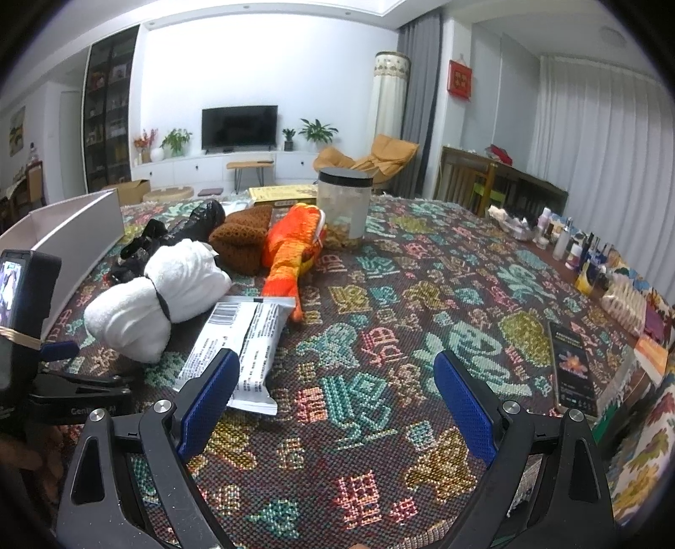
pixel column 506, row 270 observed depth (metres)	0.411
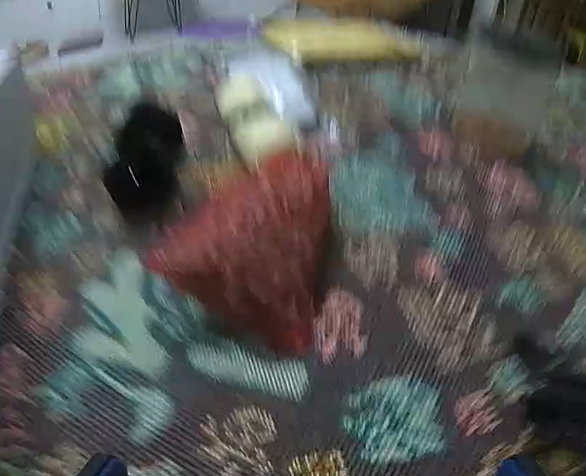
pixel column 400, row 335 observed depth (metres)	0.230
